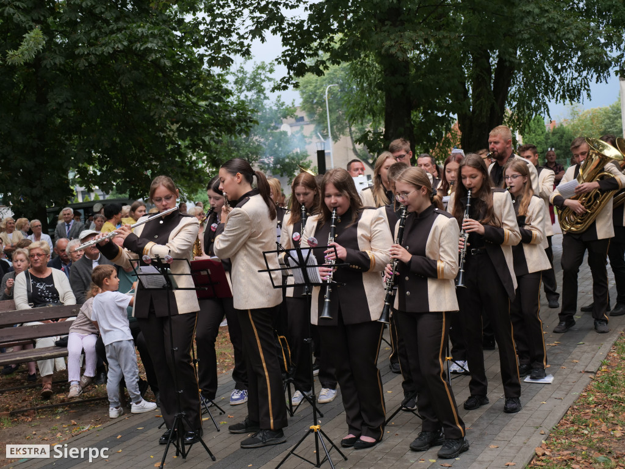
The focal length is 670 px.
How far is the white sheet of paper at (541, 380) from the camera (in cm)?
648.8
